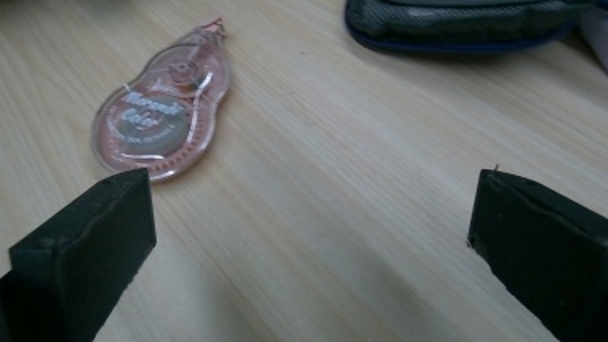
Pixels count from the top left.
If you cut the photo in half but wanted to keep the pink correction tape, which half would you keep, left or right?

left

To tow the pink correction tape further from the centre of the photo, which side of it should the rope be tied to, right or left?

left

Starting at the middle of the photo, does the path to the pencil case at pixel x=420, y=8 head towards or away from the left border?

away from

